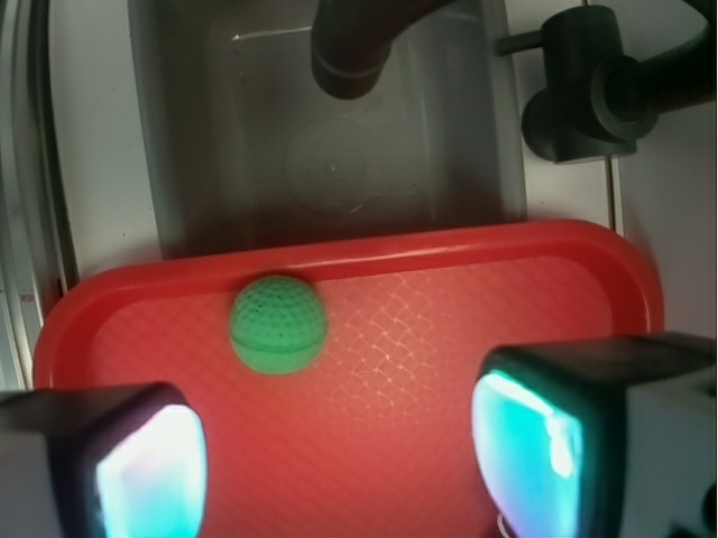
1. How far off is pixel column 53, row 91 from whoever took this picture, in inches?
about 6.7 inches
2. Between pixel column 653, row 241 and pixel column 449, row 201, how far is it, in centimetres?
about 10.6 centimetres
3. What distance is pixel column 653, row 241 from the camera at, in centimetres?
about 17.6 centimetres
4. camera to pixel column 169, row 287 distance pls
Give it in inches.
about 6.3 inches
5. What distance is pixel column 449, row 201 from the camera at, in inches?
about 7.3 inches
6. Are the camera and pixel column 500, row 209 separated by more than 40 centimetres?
no
